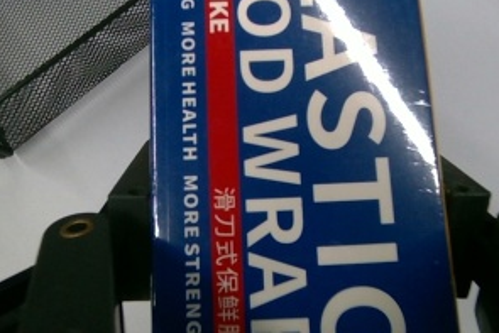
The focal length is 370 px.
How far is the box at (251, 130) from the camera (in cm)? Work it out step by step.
Real span ≈ 5.5 cm
Endpoints: (153, 130), (432, 130)
Apparent span = 432 - 153 = 279 px
Distance from the camera = focal length · real span / apparent span = 370 · 5.5 / 279 = 7.3 cm
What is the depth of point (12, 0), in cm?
30.6
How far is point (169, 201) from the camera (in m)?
0.07
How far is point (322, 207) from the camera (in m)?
0.07
